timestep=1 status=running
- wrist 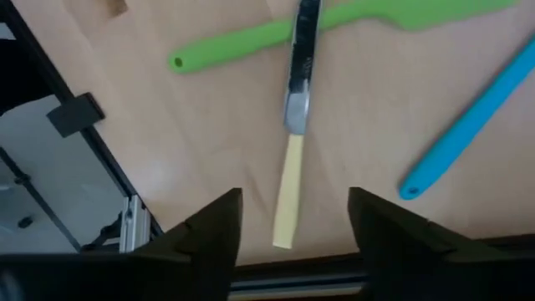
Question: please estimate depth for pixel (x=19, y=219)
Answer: roughly 1217 millimeters

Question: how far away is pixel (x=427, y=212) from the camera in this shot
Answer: roughly 210 millimeters

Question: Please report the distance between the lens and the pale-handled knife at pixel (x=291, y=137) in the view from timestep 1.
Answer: roughly 202 millimeters

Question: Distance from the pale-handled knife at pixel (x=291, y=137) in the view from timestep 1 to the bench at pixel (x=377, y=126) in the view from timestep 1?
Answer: roughly 60 millimeters

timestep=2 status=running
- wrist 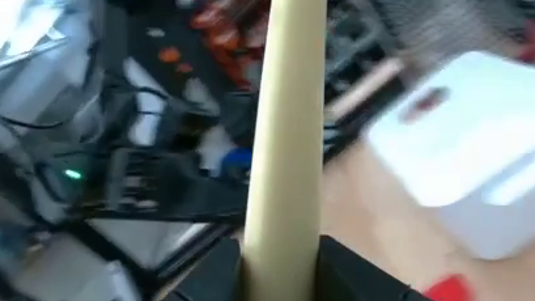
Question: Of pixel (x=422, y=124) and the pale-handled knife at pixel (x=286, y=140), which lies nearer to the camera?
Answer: the pale-handled knife at pixel (x=286, y=140)

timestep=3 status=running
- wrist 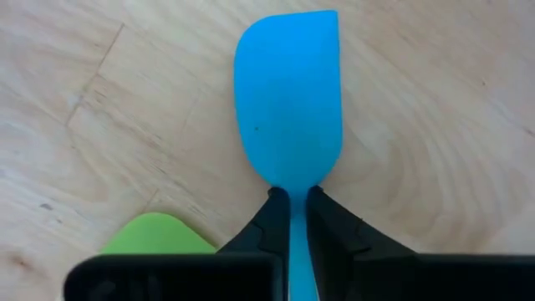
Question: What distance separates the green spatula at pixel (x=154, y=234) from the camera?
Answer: roughly 100 millimeters

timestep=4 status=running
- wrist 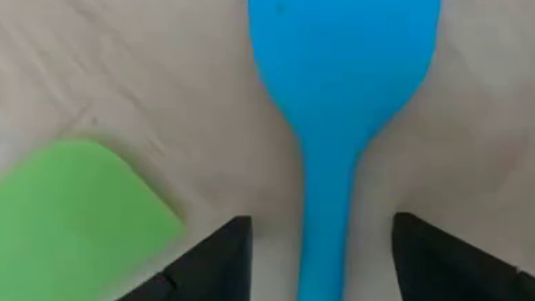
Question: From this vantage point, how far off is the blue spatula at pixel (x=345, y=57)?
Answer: roughly 93 millimeters

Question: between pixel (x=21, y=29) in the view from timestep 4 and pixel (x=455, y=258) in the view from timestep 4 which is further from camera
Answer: pixel (x=21, y=29) in the view from timestep 4

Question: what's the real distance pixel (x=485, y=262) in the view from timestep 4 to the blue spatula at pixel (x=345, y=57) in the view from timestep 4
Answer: roughly 47 millimeters

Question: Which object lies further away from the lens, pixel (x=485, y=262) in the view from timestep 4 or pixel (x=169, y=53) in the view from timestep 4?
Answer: pixel (x=169, y=53) in the view from timestep 4

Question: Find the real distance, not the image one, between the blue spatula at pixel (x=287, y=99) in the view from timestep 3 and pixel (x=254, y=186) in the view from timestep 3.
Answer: roughly 33 millimeters

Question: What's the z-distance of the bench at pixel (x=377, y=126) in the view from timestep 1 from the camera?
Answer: roughly 187 millimeters

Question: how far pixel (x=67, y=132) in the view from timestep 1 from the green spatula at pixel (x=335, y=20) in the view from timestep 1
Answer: roughly 233 millimeters

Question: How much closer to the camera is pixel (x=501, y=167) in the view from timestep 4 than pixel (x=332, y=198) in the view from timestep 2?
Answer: 513 millimeters

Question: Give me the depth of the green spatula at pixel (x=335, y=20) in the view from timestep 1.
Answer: roughly 161 millimeters

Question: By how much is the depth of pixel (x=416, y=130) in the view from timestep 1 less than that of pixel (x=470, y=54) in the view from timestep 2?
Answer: 281 millimeters

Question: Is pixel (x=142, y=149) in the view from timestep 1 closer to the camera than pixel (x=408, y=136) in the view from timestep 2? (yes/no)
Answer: yes

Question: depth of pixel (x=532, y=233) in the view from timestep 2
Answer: roughly 339 millimeters

